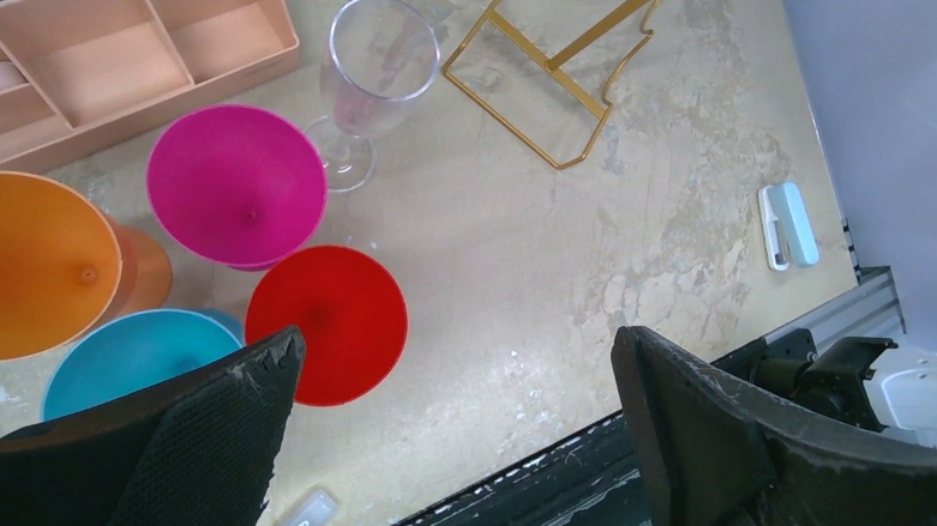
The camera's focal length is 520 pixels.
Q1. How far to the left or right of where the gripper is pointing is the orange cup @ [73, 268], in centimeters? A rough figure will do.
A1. 25 left

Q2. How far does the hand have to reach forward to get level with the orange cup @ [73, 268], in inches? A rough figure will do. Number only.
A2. 5

